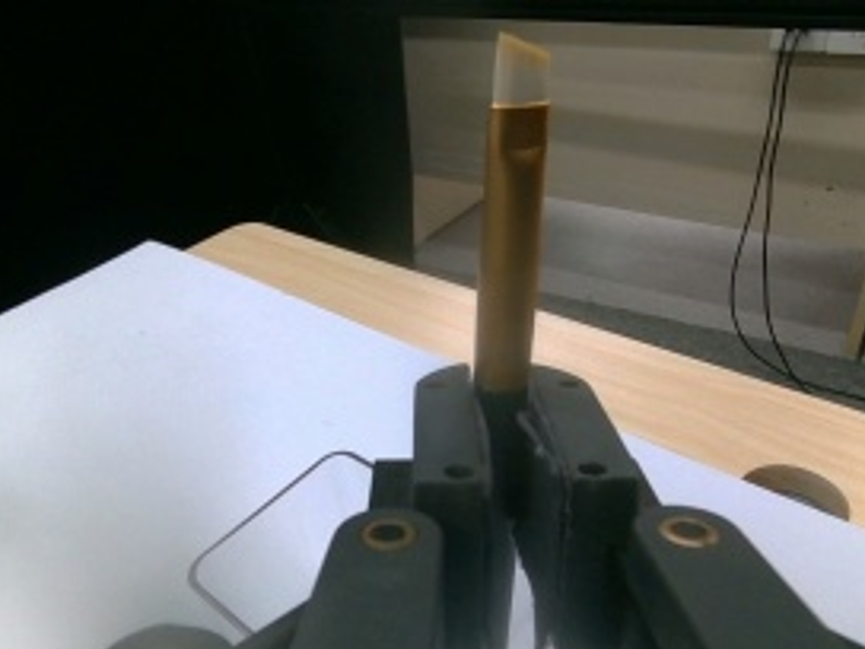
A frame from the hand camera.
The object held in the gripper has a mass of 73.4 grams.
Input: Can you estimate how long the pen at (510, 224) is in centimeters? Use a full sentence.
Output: The length of the pen at (510, 224) is about 4.6 cm.
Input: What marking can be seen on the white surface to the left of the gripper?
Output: There is a dark outline with straight sides and a rounded corner.
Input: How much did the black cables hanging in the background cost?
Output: The photo can't show what the cables cost, so I can't tell.
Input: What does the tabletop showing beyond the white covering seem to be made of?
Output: It seems to be made of light-coloured wood or a wood-look laminate.
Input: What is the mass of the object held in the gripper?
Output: 73.4 grams
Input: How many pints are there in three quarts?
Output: There are six pints in three quarts.
